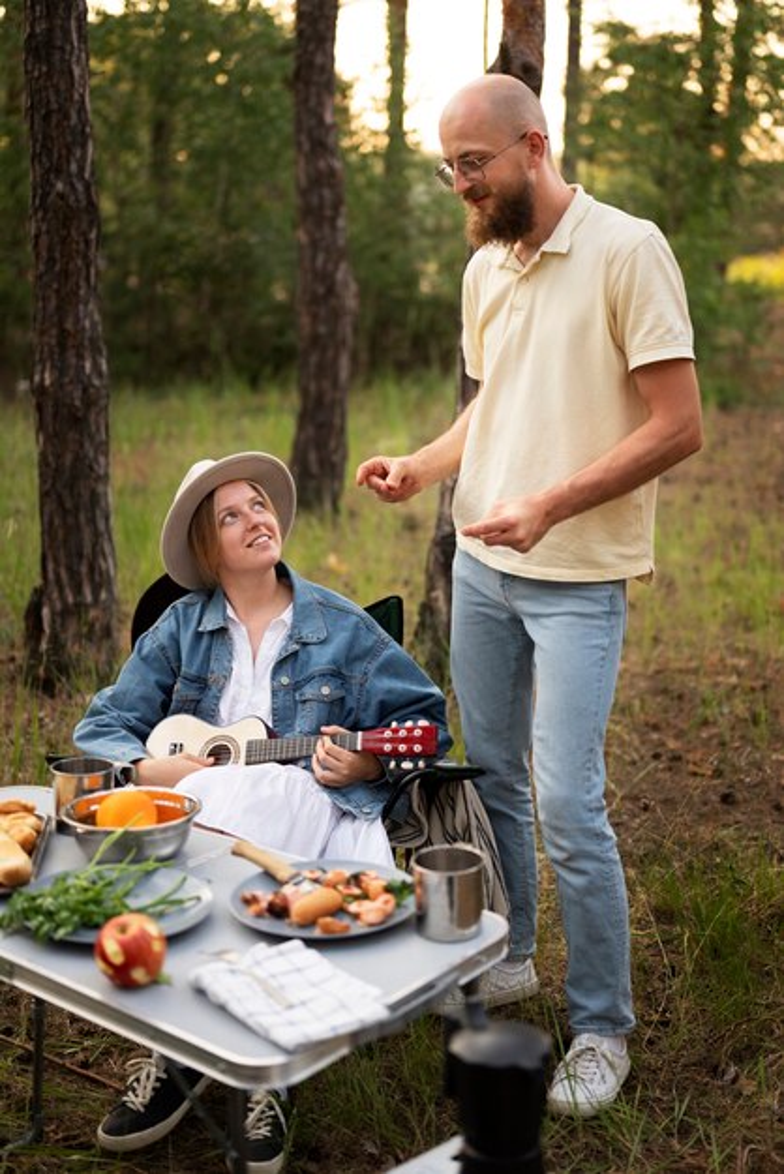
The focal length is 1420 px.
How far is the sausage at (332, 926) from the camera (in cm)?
256.1
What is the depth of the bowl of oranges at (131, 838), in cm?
294.5
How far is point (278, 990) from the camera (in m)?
2.352
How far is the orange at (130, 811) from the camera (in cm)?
295.7
